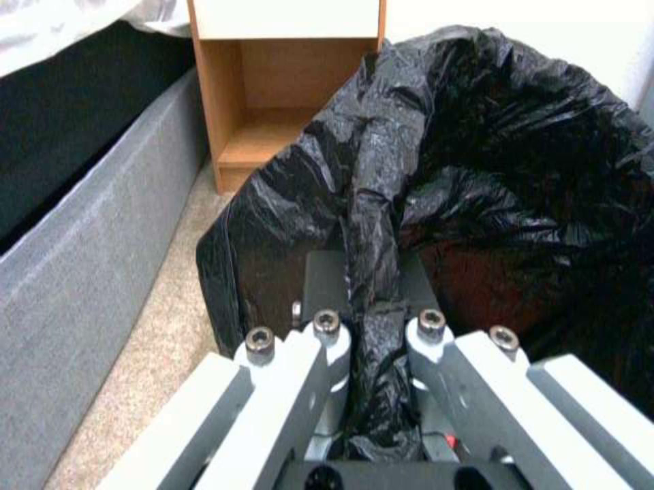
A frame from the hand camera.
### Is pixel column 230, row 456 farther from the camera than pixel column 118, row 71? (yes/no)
No

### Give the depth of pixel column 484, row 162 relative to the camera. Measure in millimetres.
179

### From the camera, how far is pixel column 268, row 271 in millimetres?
153

